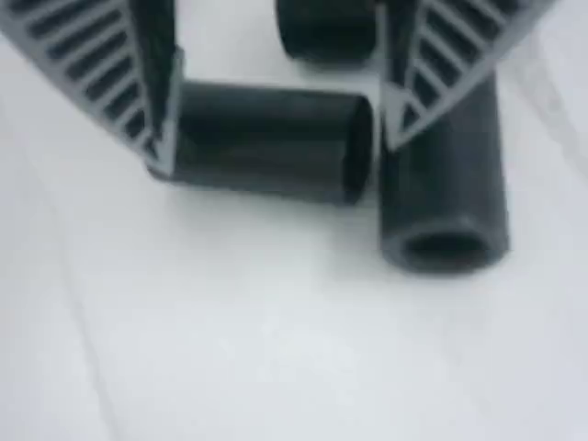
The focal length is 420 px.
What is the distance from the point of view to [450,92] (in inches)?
3.13

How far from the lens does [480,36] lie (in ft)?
0.222

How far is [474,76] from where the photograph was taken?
0.244 ft

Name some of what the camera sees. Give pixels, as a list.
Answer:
- black sleeve (262,165)

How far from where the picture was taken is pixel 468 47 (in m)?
0.071

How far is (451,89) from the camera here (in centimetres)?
7.8

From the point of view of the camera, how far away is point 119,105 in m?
0.088

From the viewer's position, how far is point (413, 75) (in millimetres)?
81
